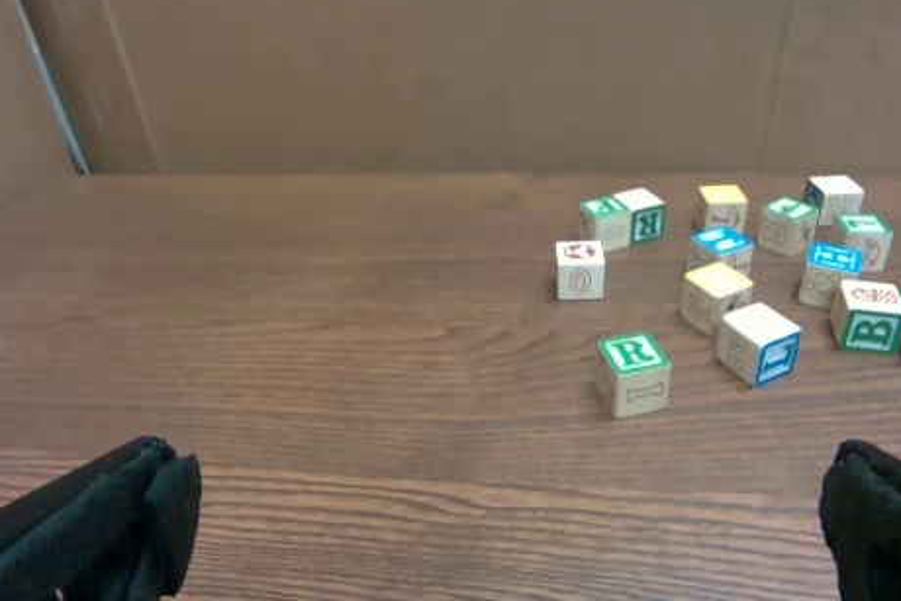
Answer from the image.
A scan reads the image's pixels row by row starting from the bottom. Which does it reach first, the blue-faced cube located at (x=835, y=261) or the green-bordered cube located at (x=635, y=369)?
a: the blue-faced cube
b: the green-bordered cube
b
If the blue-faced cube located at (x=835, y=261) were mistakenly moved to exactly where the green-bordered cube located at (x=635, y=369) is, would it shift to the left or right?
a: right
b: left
b
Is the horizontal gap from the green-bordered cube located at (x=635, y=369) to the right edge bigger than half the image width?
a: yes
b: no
b
